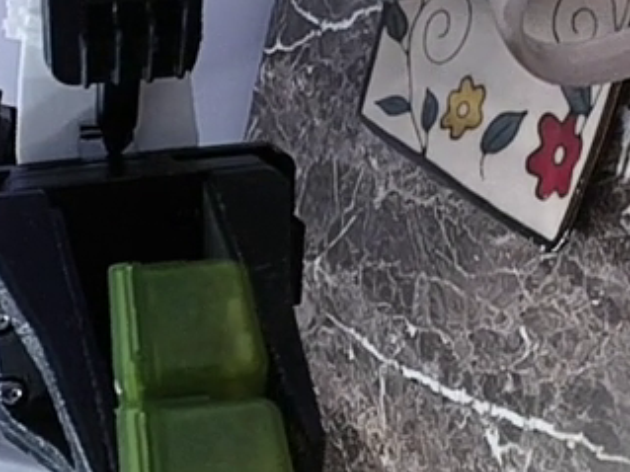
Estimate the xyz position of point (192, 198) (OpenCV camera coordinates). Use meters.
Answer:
(-0.030, -0.009, 0.167)

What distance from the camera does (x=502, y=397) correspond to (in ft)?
1.04

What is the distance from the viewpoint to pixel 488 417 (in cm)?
32.4

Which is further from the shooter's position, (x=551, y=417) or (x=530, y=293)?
(x=530, y=293)

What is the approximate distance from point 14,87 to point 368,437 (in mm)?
494

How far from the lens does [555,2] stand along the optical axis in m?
0.30

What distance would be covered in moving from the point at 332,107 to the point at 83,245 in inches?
15.10

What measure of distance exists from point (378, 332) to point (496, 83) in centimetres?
17.5

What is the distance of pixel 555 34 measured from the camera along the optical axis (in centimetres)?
29.7

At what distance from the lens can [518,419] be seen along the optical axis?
30.6cm

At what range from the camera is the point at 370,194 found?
1.502 ft

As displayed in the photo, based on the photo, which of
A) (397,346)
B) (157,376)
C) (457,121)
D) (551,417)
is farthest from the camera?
(397,346)

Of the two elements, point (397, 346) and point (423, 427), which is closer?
point (423, 427)

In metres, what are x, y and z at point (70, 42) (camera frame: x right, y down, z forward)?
(-0.055, -0.044, 0.142)

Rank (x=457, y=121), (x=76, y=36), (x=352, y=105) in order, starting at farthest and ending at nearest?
(x=352, y=105), (x=457, y=121), (x=76, y=36)

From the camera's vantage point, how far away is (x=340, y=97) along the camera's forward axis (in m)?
0.52

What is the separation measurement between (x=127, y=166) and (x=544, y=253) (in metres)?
0.21

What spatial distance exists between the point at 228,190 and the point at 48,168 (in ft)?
0.17

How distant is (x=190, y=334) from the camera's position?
0.332 ft

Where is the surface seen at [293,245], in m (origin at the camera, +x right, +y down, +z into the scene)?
(-0.005, 0.002, 0.159)

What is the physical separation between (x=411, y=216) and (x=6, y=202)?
0.30 meters

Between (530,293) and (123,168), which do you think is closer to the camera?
(123,168)

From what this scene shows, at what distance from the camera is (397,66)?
0.42 metres
